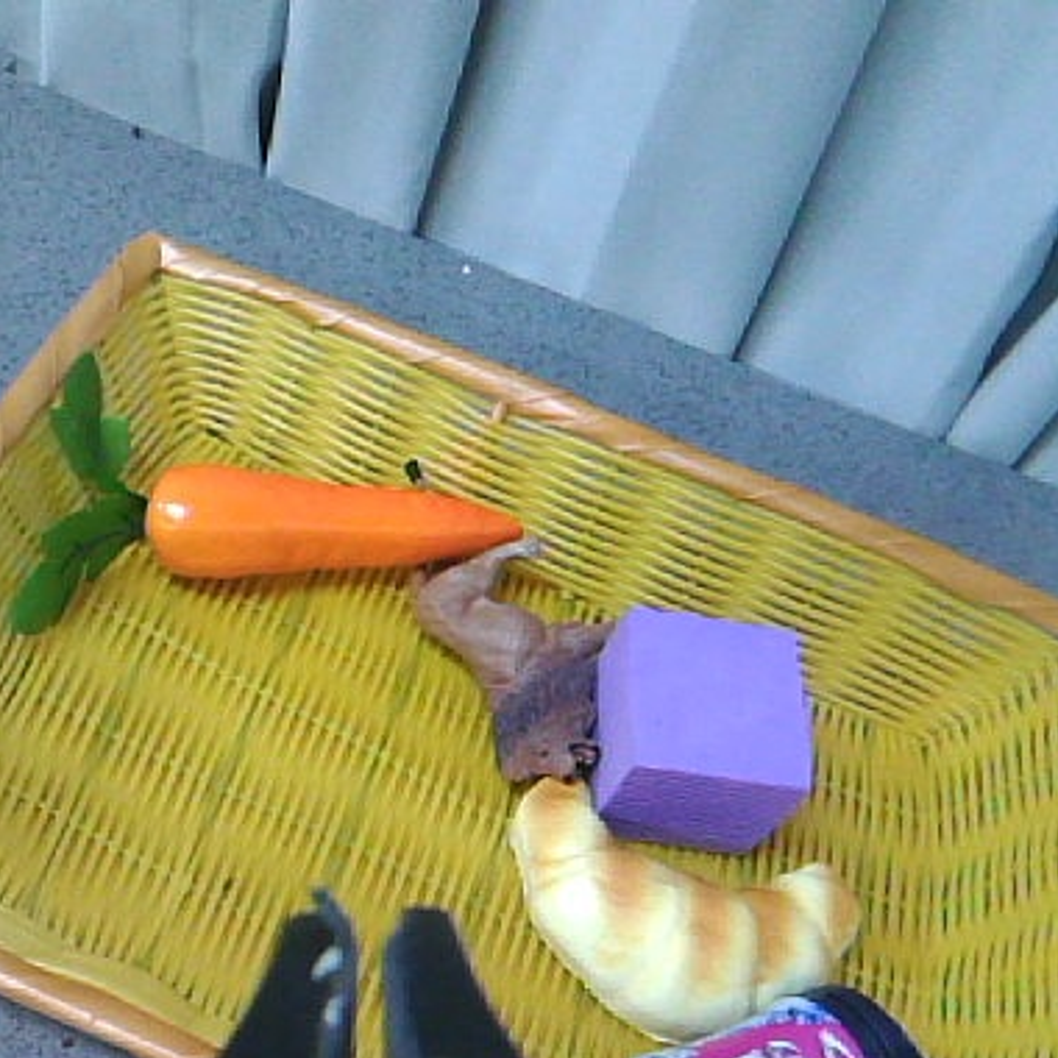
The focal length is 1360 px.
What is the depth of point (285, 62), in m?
0.59
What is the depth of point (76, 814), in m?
0.44
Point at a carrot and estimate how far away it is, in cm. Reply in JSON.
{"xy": [218, 522], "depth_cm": 47.4}
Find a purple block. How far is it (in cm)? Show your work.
Location: (705, 736)
Endpoints: (701, 844), (707, 619)
Span in pixels = sqrt((707 - 701)^2 + (844 - 619)^2) = 225 px
Physical span ≈ 7.6 cm
Depth = focal length * physical span / span in pixels = 1360 * 7.6 / 225 = 45.9 cm
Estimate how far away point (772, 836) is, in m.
0.49
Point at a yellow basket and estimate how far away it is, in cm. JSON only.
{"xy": [82, 814], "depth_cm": 43.9}
